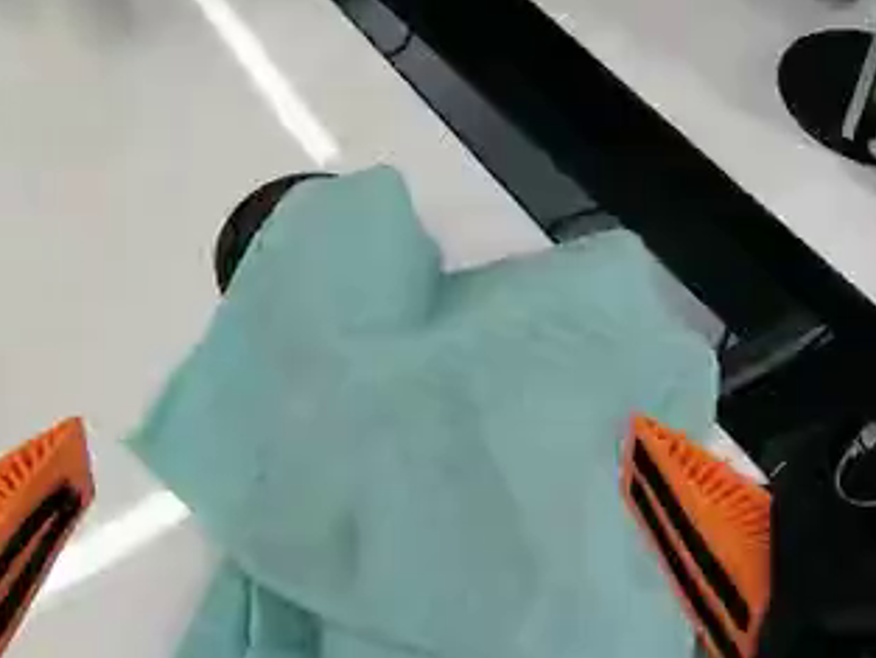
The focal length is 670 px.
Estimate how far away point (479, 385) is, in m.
0.243
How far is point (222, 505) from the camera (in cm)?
23.7
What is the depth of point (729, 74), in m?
0.348
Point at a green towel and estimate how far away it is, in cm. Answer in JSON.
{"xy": [393, 435], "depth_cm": 23.3}
